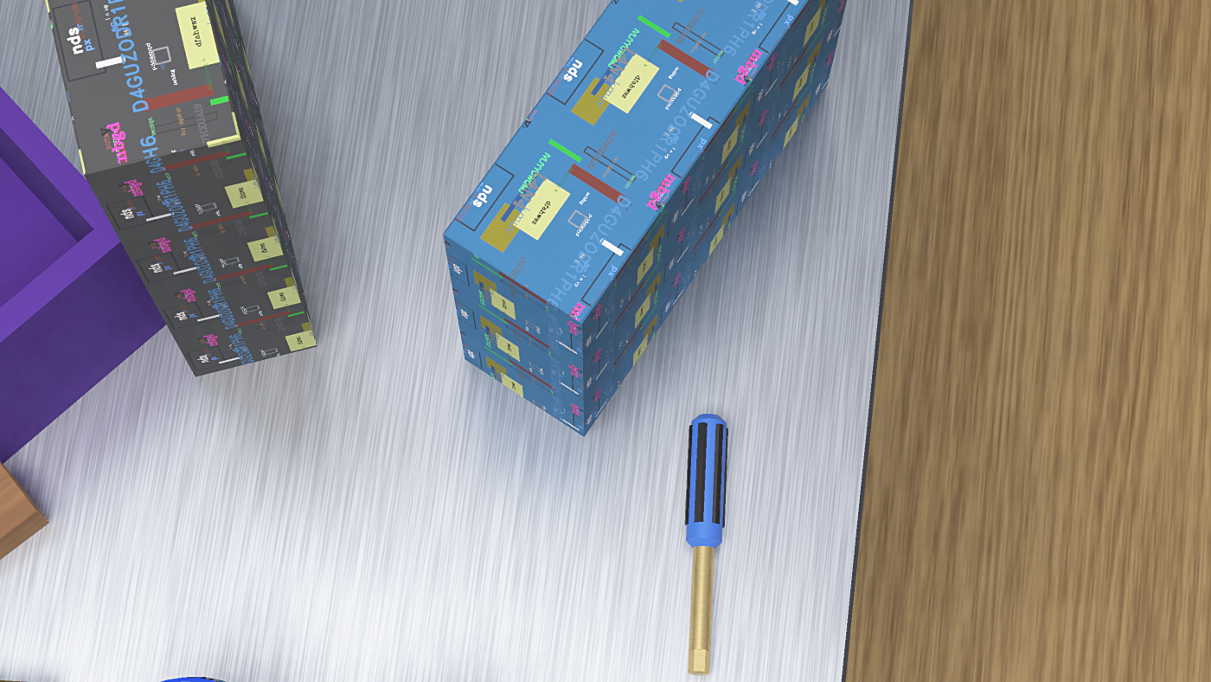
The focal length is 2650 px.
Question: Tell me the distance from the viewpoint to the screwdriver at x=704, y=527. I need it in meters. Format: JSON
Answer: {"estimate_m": 1.15}

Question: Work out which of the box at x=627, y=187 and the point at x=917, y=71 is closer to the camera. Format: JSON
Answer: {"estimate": "box at x=627, y=187"}

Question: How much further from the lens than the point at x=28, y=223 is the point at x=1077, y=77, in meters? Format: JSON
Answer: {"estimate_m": 0.96}

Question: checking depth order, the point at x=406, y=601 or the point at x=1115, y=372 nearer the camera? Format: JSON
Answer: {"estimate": "point at x=406, y=601"}

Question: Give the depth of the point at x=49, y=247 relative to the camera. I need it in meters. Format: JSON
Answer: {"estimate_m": 1.20}

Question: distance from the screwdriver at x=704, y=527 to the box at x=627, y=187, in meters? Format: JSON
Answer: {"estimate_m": 0.19}

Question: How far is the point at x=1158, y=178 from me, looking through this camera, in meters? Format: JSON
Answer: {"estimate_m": 2.14}

